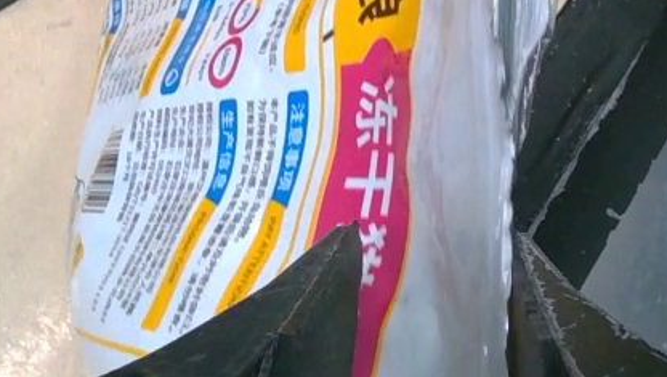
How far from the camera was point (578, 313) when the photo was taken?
94mm

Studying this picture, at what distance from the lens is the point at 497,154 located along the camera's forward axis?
0.128m

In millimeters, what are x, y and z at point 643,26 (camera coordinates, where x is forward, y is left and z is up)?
(449, -218, 114)

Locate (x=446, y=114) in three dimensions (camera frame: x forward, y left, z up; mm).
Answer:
(141, -24, 15)

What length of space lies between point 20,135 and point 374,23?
0.941ft

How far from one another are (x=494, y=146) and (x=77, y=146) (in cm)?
31.8

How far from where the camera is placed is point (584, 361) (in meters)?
0.077

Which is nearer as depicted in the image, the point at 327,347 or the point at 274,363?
the point at 274,363

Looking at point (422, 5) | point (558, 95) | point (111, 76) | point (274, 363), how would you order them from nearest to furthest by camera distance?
point (274, 363), point (422, 5), point (111, 76), point (558, 95)

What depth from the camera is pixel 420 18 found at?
15.2 centimetres

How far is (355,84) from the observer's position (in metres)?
0.171

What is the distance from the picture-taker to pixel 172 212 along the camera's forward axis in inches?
9.12

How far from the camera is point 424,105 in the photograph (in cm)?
14.9

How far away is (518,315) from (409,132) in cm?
5.8

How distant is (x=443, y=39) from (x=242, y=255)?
3.39 inches

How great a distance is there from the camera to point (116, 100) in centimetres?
28.7

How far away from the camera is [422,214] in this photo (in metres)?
0.147

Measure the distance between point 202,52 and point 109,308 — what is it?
3.55 inches

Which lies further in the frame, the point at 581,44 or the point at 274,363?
the point at 581,44

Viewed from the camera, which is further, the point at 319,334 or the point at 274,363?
the point at 319,334

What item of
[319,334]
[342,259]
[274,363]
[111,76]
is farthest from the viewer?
[111,76]

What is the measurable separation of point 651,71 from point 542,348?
1.390 feet

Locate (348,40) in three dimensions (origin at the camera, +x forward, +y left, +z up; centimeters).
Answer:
(17.5, -0.4, 3.7)
